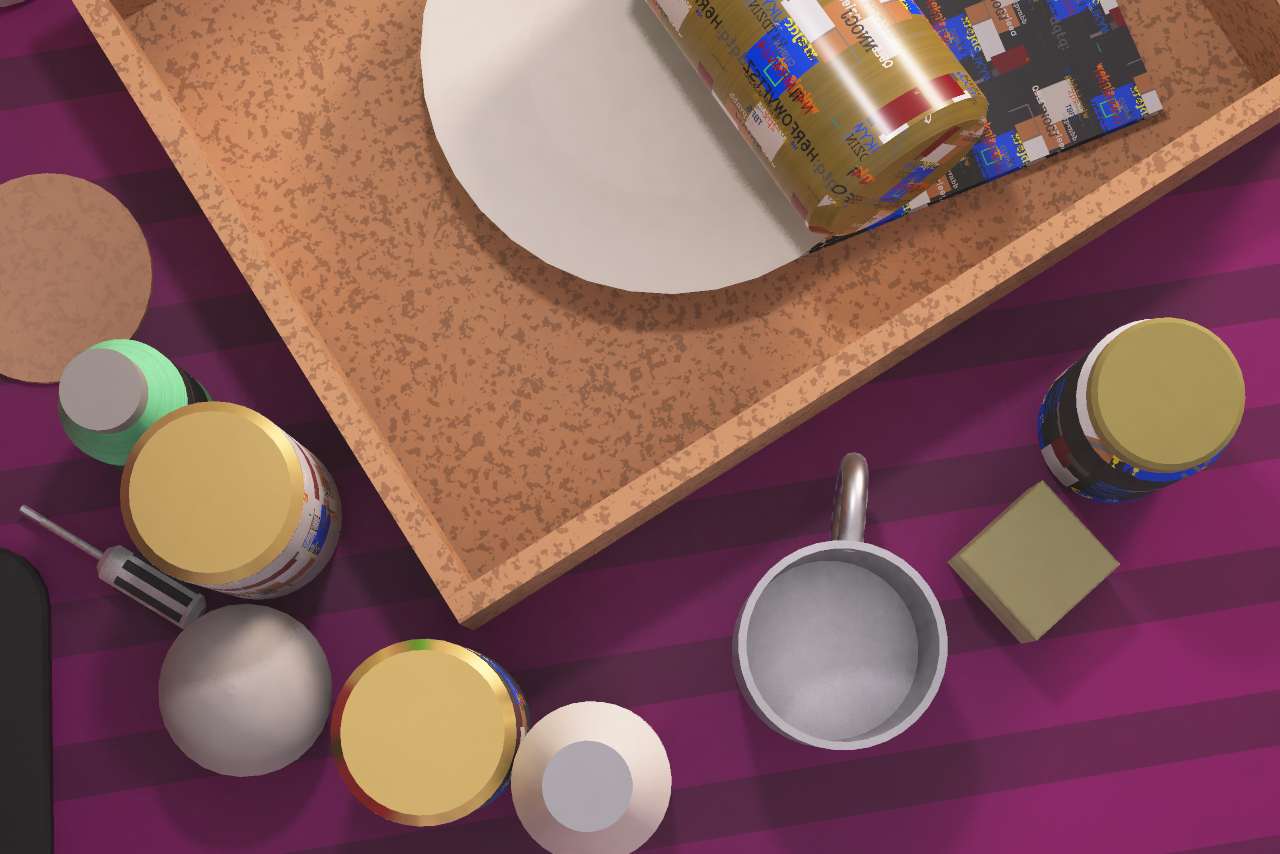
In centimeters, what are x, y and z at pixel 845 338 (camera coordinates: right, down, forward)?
(8.3, -3.6, 104.2)

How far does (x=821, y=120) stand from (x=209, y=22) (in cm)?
27.4

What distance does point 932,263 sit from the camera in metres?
1.05

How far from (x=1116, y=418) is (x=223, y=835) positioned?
0.39 m

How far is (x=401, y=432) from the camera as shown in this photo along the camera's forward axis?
1039mm

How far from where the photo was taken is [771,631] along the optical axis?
102.8 cm

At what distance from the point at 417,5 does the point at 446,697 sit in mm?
309

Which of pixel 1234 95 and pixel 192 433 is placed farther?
pixel 1234 95

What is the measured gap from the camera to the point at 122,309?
3.425ft

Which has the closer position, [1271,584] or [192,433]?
[192,433]

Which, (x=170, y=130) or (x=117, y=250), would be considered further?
(x=117, y=250)

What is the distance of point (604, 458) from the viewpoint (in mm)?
1037

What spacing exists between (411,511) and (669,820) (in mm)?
170

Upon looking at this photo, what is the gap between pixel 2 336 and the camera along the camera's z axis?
104.3 centimetres

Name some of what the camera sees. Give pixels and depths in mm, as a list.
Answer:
- can (428, 731): 907 mm
- screwdriver (137, 578): 1020 mm

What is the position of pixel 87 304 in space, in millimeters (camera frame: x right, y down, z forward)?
(-224, -50, 1044)

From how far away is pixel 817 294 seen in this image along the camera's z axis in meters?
1.04

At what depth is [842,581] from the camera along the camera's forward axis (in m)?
1.03
